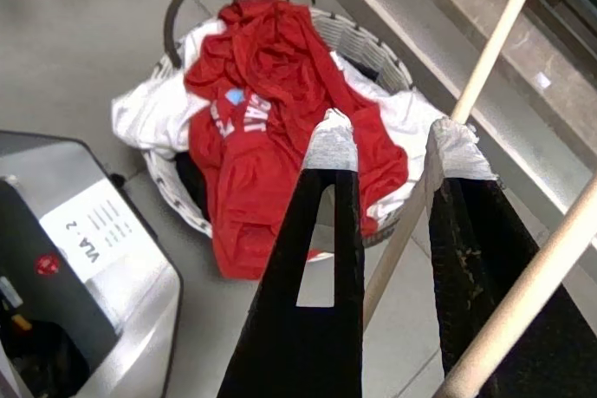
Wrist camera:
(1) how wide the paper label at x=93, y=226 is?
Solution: Approx. 3.9 inches
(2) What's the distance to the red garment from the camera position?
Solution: Approx. 28.2 inches
